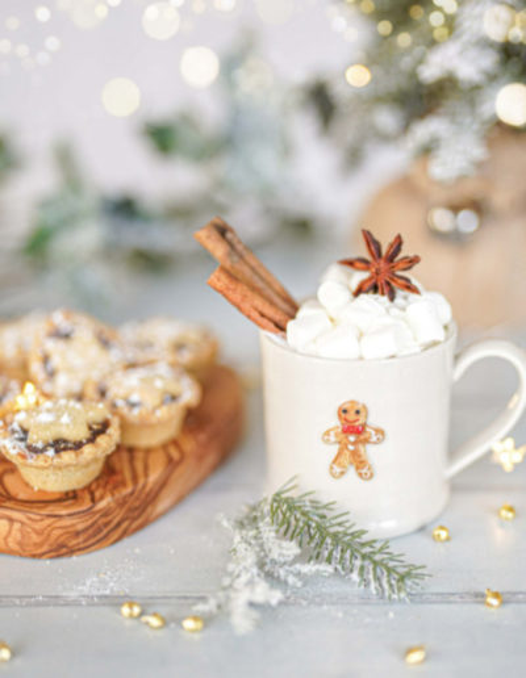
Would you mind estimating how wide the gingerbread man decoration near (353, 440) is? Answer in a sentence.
The real-world width of the gingerbread man decoration near (353, 440) is close to 0.026 m.
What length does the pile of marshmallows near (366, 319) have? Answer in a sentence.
Taking its longest dimension, the pile of marshmallows near (366, 319) measures about 0.070 m.
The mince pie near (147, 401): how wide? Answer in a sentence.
The width across the mince pie near (147, 401) works out to 0.054 m.
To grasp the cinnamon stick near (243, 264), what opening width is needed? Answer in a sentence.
The real-world width of the cinnamon stick near (243, 264) is close to 0.014 m.
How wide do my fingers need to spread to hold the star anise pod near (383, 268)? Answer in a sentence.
To fit around the star anise pod near (383, 268), the fingers should spread 0.037 m.
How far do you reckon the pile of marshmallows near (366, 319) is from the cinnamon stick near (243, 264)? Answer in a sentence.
Between the pile of marshmallows near (366, 319) and the cinnamon stick near (243, 264), the distance is 0.070 m.
